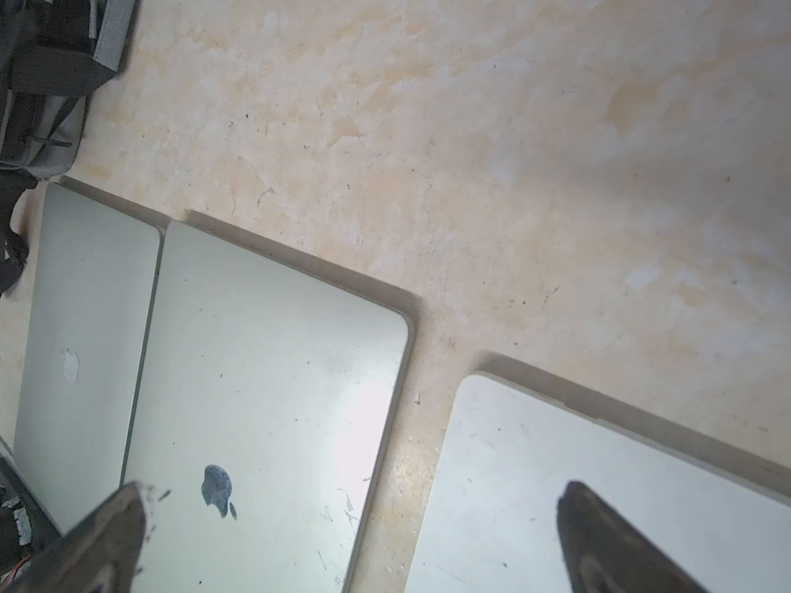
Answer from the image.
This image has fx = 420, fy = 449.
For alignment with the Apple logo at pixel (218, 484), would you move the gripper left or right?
Left, I think.
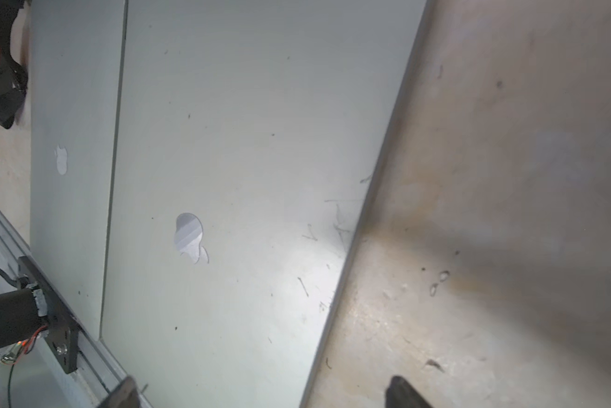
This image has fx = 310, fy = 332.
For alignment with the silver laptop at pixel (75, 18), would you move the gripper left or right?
Left, I think.
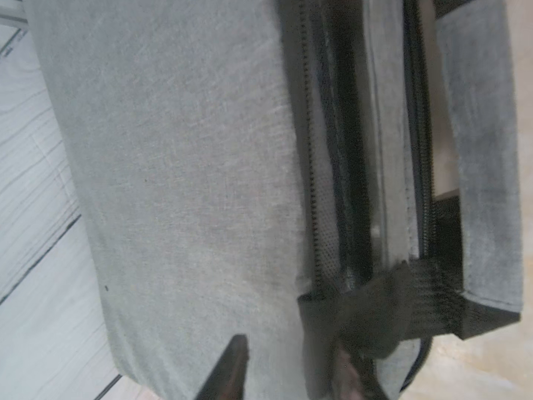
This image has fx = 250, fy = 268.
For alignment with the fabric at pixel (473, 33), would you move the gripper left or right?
Right, I think.
